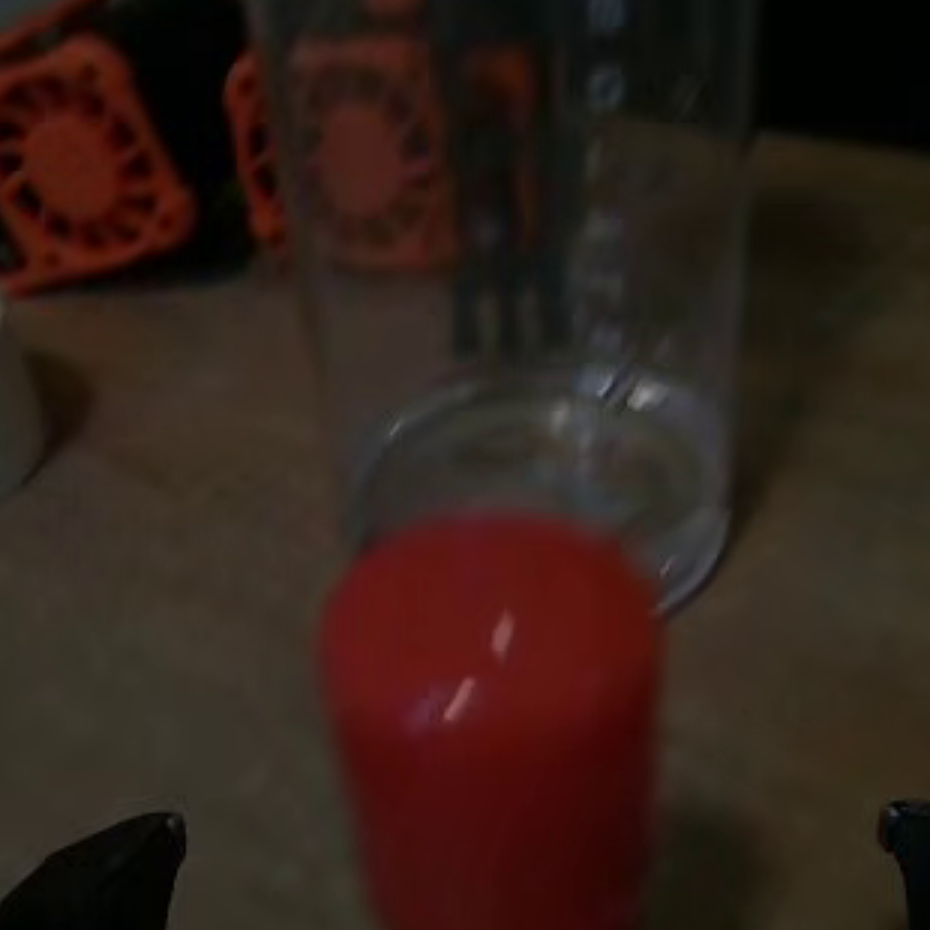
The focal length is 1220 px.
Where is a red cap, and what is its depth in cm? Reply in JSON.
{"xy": [493, 652], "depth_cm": 7.9}
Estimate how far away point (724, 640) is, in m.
0.209
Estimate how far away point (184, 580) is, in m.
0.243
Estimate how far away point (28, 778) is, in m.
0.203
